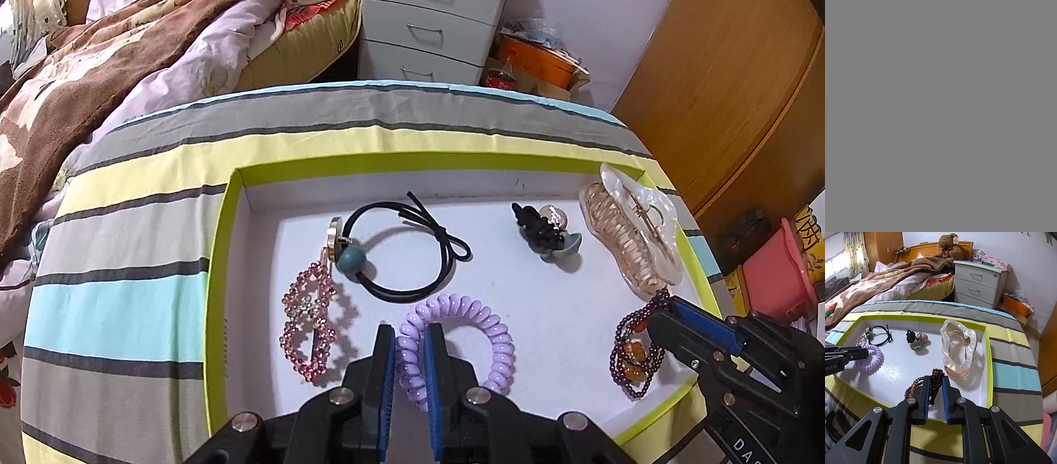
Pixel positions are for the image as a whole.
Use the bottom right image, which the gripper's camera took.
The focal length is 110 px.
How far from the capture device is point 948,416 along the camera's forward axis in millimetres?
64

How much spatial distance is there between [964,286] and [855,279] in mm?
2231

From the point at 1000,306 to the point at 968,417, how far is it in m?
1.05

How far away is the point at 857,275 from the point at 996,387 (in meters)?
2.81

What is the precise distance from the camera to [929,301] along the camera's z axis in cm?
28.9

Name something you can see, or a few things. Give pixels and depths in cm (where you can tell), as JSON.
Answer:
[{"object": "purple coil hair tie", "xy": [874, 363]}, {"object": "dark red bead bracelet", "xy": [937, 374]}, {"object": "black ring", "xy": [833, 425]}, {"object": "bed", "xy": [873, 291], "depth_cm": 57.4}]

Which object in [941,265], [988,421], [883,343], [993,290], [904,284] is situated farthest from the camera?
[941,265]

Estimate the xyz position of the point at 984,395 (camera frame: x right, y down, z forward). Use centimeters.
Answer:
(5.3, 5.5, 11.4)

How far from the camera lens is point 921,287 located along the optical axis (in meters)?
0.70

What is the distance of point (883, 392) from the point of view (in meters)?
0.13

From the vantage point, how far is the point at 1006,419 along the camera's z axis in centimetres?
5.2

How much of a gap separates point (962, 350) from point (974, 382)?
5.7 cm

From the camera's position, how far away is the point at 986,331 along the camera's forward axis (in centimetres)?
16.3

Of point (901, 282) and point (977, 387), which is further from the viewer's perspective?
point (901, 282)

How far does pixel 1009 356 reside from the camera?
170 mm

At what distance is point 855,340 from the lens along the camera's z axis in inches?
7.61

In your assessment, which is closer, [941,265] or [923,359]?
[923,359]

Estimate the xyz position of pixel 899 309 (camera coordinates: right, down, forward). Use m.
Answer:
(-0.113, -0.107, 0.271)
